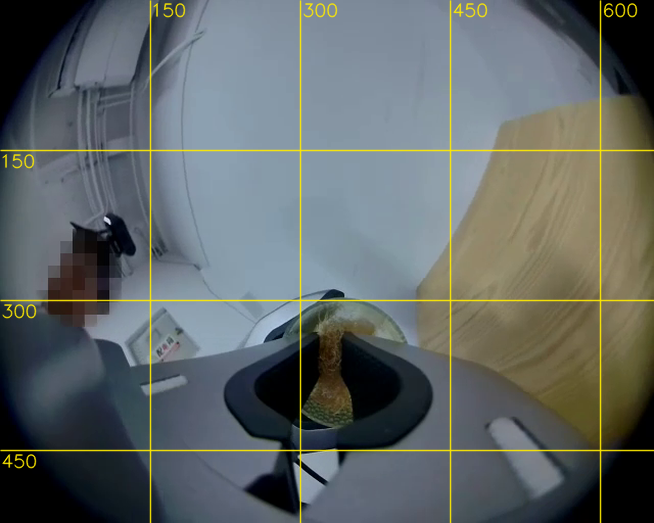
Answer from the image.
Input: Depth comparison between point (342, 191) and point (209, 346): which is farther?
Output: point (209, 346)
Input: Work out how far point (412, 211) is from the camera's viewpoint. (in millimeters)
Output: 427
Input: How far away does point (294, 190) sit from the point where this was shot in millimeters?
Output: 529
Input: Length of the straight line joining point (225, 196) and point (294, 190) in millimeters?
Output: 427
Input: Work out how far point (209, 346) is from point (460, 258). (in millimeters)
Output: 1370
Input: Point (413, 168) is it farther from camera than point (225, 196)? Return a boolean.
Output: False
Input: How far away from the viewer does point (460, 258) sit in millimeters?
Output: 340
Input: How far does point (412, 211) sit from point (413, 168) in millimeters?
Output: 129
